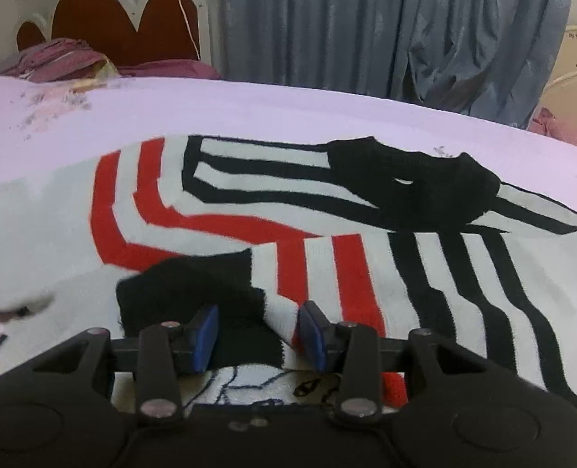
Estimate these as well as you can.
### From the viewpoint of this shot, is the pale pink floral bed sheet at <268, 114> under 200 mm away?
No.

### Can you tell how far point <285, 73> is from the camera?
The depth is 52.6 in.

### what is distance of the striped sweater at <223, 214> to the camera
The camera is 8.6 in from the striped sweater at <223, 214>.

